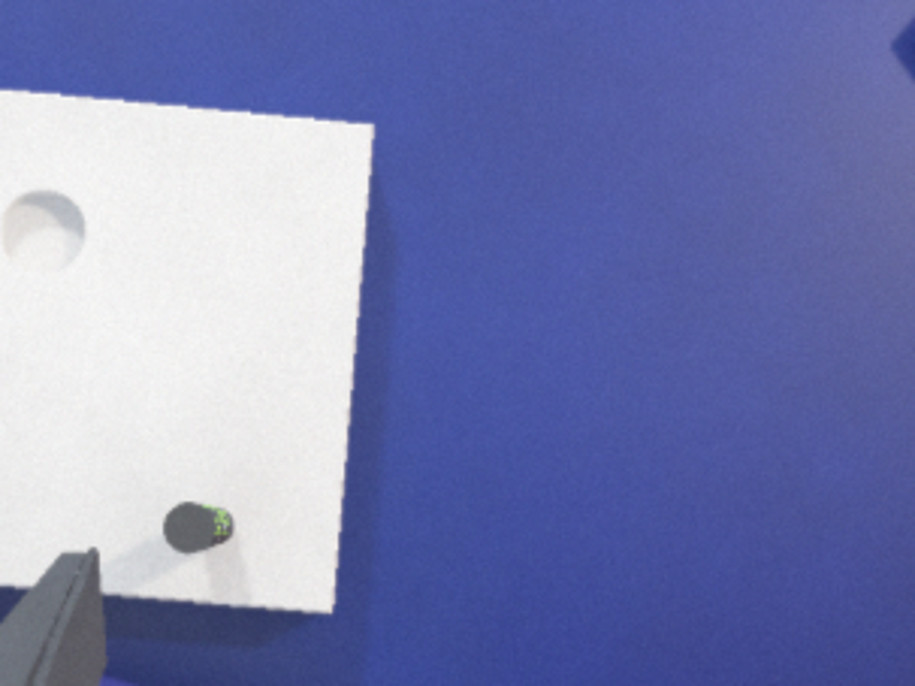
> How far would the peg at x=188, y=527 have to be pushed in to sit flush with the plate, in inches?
2.5 inches
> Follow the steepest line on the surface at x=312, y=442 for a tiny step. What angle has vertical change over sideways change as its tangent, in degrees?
0°
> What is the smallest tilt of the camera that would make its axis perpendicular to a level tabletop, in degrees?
11°
